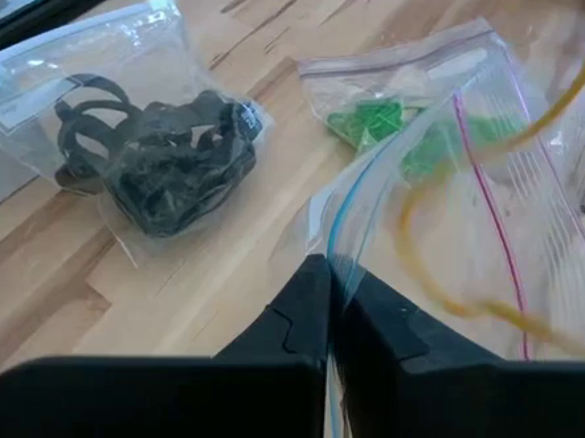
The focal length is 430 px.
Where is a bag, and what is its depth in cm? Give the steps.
Position in the image: (113, 115)
Edge pixels: (49, 32), (201, 218)
Span in the image = sqrt((201 - 49)^2 + (218 - 32)^2) = 240 px
True span ≈ 14.7 cm
Depth = focal length * true span / span in the image = 430 * 14.7 / 240 = 26.3 cm
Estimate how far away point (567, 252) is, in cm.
27.8
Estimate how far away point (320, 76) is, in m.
0.361
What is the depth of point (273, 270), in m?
0.263
